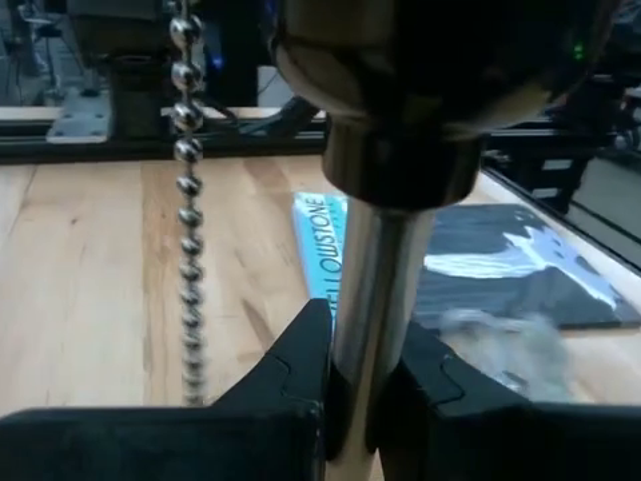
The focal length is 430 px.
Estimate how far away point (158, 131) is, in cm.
45.3
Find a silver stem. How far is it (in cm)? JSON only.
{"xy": [387, 234], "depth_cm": 6.4}
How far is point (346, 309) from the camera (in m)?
0.071
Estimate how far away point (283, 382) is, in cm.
6.3
